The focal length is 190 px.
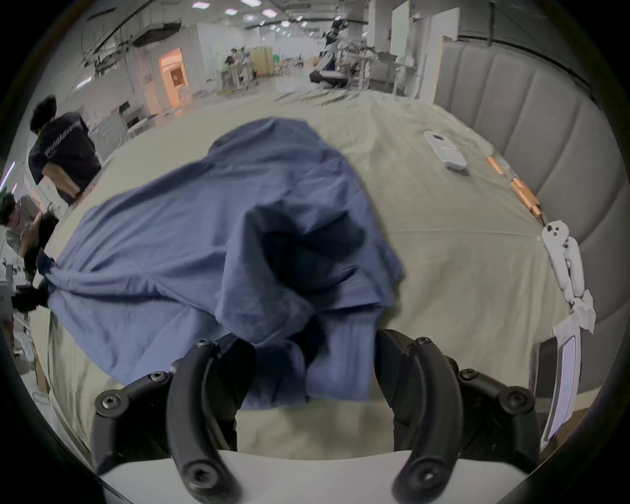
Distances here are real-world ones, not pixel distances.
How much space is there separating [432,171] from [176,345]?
1.284ft

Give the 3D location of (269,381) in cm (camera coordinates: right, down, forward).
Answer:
(-3.7, 10.6, 12.6)

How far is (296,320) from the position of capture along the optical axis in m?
0.13

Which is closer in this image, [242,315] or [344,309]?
[242,315]

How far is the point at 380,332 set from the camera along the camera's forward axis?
0.13 meters

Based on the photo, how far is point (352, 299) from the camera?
15.8cm

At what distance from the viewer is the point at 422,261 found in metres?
0.15

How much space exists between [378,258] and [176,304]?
0.22m

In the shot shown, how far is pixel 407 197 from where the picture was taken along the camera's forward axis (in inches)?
7.70

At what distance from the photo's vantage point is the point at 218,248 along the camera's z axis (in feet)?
0.60

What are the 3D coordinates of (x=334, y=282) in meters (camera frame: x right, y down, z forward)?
(0.017, 0.027, 0.168)

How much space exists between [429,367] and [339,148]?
28.4 centimetres

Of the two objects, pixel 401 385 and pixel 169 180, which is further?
pixel 169 180

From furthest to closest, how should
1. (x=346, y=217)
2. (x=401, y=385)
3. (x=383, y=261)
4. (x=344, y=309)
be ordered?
(x=346, y=217) → (x=383, y=261) → (x=344, y=309) → (x=401, y=385)

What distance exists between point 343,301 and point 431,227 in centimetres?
12.0

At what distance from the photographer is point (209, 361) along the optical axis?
0.08 m

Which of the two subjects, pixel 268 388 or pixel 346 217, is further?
pixel 346 217

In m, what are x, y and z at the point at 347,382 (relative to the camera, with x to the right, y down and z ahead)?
(0.025, 0.099, 0.118)

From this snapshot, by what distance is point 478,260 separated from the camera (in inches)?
5.90

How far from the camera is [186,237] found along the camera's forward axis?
0.17 m

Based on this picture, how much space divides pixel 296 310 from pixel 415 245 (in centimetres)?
12.4

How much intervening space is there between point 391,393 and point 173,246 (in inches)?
9.33

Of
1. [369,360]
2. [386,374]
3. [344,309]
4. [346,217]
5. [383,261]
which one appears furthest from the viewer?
[346,217]
